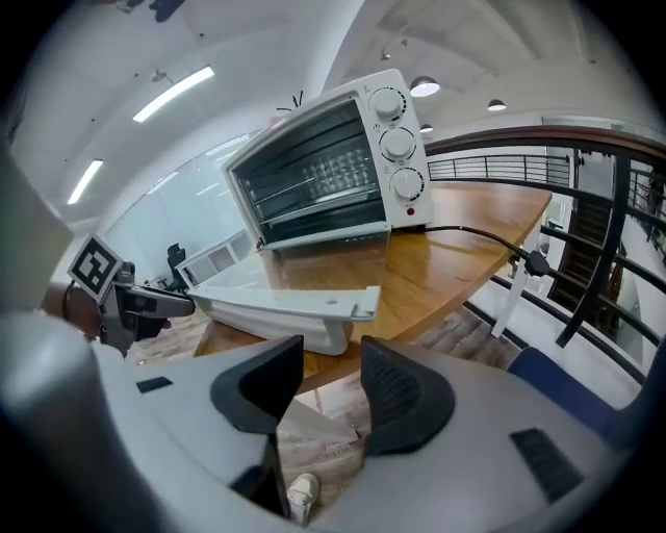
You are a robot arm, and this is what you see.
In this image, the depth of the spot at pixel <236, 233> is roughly 223.3 centimetres.
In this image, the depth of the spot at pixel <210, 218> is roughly 241.0 centimetres.
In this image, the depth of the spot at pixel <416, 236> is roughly 26.7 centimetres.
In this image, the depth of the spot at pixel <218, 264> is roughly 270.8 centimetres.
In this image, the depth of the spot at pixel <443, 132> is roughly 395.7 centimetres.
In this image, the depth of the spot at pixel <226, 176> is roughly 31.7 centimetres.
